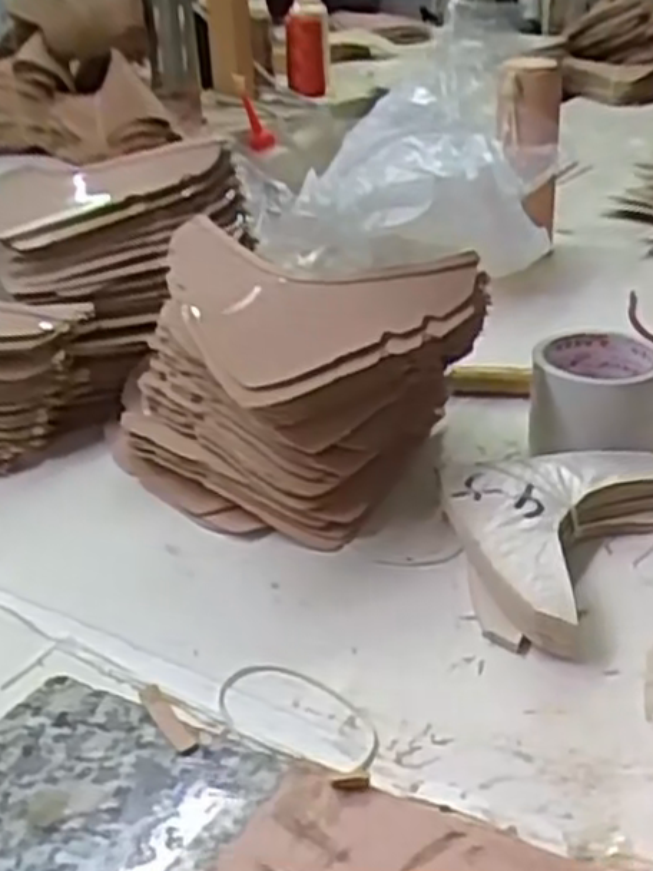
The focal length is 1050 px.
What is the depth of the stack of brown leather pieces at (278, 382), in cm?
67.2
